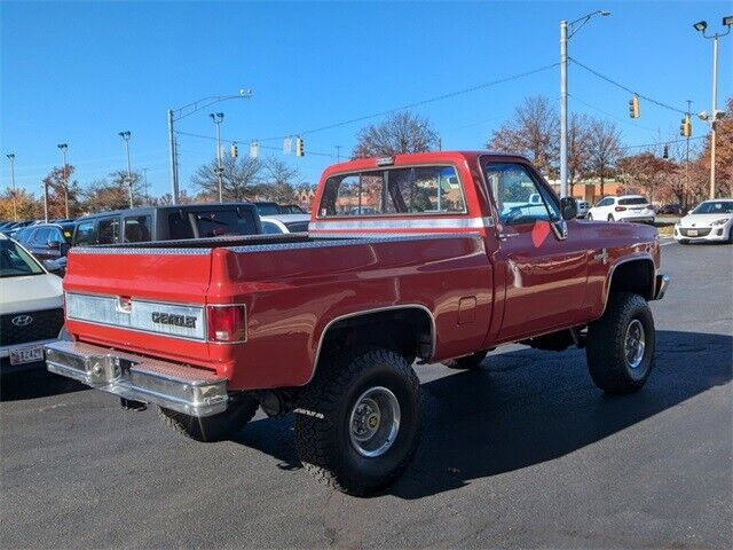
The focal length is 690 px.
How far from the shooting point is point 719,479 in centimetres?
421

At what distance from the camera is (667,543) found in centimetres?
344

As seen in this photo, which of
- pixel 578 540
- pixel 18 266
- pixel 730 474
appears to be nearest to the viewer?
pixel 578 540

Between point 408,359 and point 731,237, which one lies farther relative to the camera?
point 731,237

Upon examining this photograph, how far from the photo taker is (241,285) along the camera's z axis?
343cm

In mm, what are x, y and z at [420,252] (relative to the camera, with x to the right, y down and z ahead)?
(336, -138, 4281)

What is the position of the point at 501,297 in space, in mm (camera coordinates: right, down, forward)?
(934, 155, 4812)

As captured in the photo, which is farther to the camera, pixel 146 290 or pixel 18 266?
pixel 18 266

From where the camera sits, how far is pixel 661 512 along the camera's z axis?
3770mm

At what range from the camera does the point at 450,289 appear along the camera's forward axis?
14.5 feet

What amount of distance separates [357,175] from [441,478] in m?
2.72

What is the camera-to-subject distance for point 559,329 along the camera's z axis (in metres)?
5.54

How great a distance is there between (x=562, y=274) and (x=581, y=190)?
7770 centimetres

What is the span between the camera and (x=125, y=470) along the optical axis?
4598mm

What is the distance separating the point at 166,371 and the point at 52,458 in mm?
1867

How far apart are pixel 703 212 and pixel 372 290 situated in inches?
925

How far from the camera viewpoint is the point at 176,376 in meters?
3.55

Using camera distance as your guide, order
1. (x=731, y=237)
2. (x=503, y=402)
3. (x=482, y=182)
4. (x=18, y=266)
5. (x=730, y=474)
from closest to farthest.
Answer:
(x=730, y=474) < (x=482, y=182) < (x=503, y=402) < (x=18, y=266) < (x=731, y=237)

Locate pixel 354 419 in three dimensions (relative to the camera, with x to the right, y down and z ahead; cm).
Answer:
(-7, 86, 413)

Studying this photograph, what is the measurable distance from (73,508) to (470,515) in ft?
7.46

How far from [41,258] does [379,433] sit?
11.8 meters

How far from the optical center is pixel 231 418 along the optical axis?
512cm
